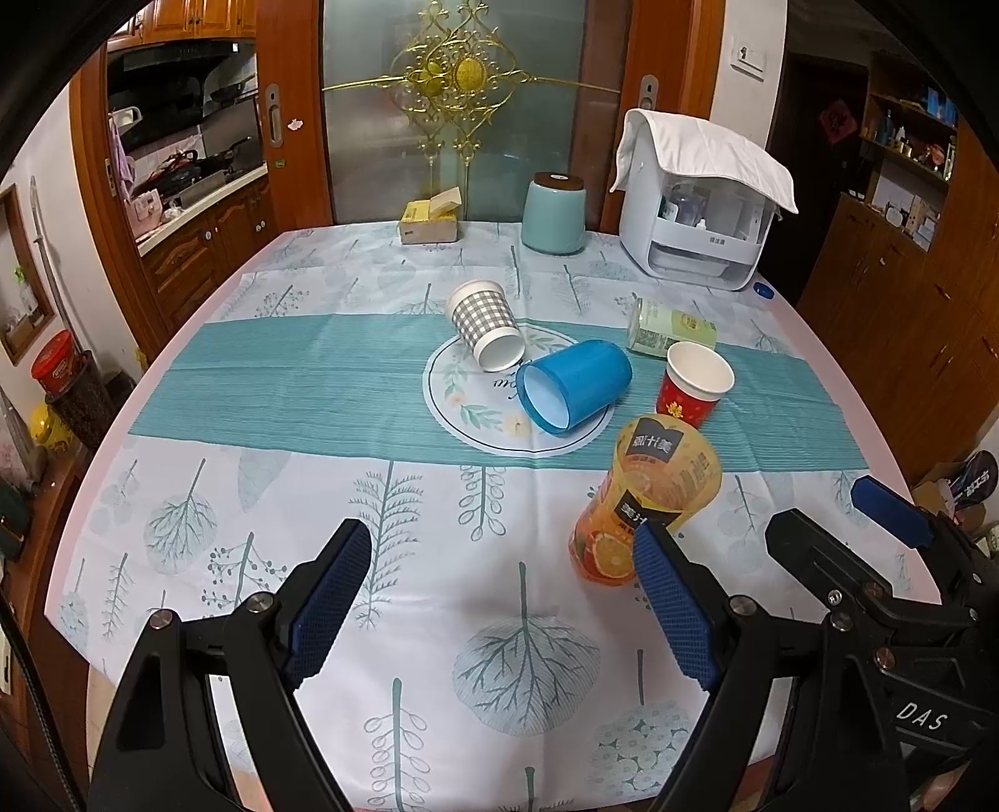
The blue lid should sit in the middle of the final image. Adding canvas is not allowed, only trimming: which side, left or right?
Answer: left
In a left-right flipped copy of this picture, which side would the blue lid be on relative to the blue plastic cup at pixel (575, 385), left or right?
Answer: left
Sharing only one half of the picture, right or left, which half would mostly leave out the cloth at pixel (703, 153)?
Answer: left
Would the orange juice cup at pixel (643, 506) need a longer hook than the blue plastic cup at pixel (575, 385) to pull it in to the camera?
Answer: no
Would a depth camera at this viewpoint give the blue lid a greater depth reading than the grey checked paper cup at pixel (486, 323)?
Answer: yes
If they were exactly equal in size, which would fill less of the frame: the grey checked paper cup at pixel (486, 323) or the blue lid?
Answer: the blue lid
